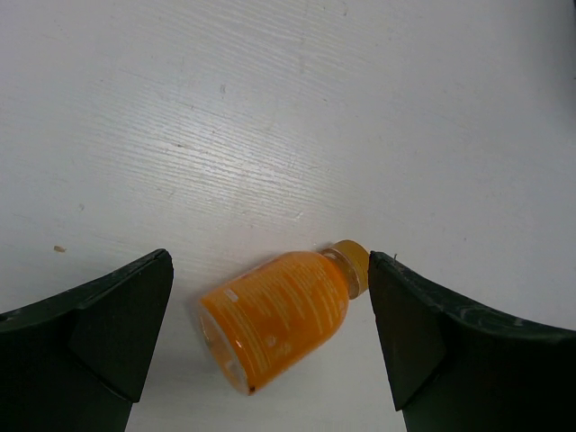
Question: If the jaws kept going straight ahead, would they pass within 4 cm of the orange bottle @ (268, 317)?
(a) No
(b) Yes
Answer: (a) No

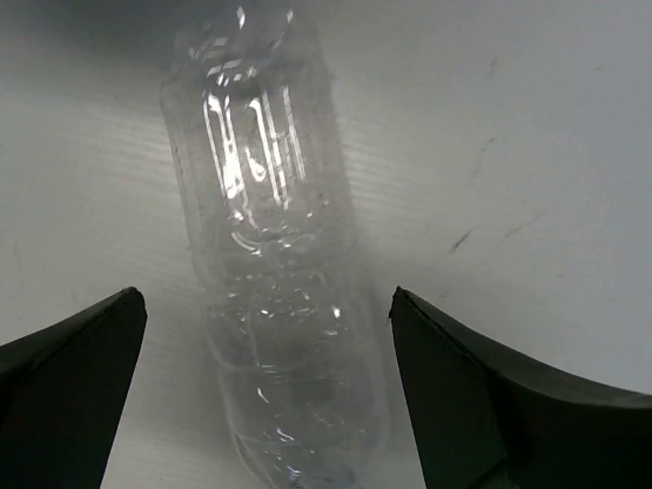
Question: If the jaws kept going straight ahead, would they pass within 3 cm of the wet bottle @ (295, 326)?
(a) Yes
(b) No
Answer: (b) No

